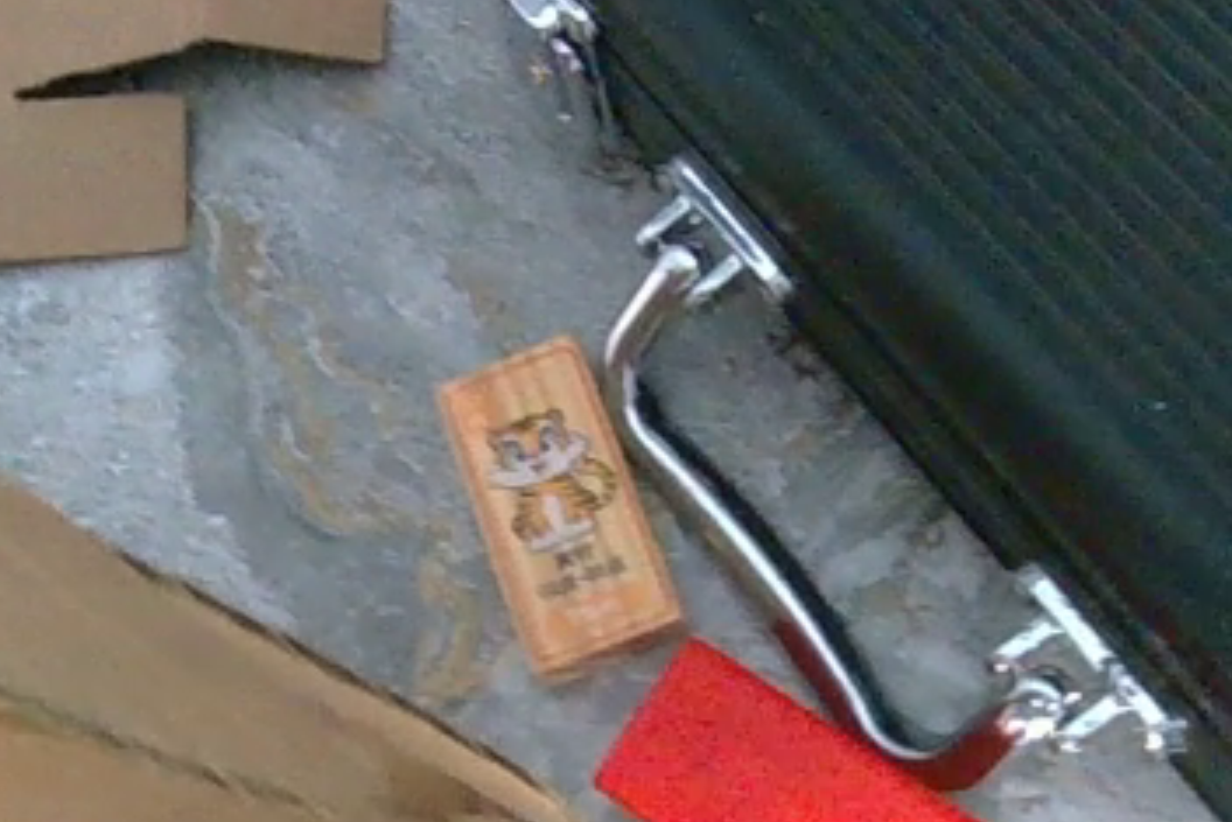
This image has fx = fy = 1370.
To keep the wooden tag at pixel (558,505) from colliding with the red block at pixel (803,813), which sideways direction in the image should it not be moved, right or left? right
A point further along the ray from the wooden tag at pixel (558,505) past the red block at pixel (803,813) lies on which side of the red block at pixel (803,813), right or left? right
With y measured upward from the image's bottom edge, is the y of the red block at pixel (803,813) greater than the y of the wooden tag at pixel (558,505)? no
